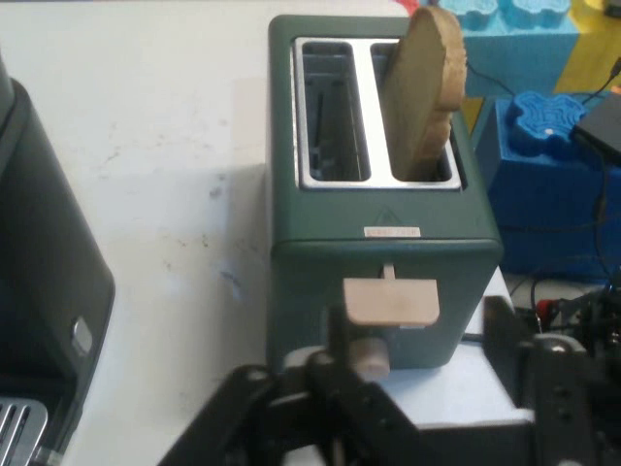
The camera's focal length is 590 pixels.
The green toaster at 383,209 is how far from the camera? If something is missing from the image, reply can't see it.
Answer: 32.1 cm
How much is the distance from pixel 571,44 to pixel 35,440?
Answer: 114.6 cm
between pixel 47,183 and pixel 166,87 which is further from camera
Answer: Pixel 166,87
